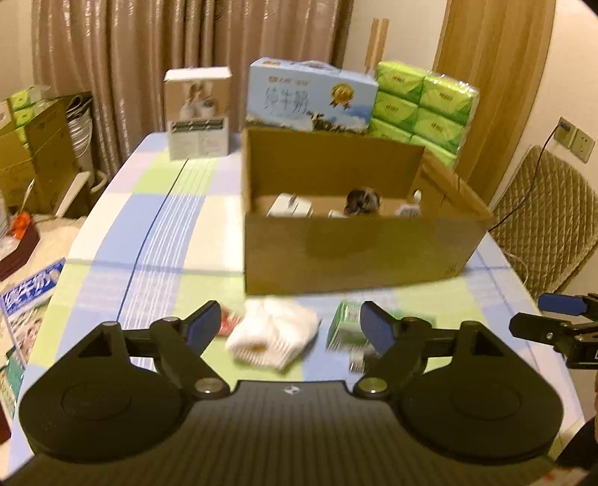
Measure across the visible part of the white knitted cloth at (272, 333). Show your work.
Physical span: about 6.3 cm
Edges: (243, 319), (302, 349)
Apparent span = sqrt((302 - 243)^2 + (349 - 319)^2) = 66 px
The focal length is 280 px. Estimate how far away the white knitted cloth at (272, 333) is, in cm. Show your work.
Distance = focal length * physical span / apparent span = 280 * 6.3 / 66 = 26.7 cm
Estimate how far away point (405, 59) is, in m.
0.699
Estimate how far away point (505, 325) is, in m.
0.329
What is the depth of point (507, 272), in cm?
42.0
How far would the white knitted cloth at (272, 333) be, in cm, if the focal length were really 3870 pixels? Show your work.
Distance = focal length * physical span / apparent span = 3870 * 6.3 / 66 = 369.4 cm
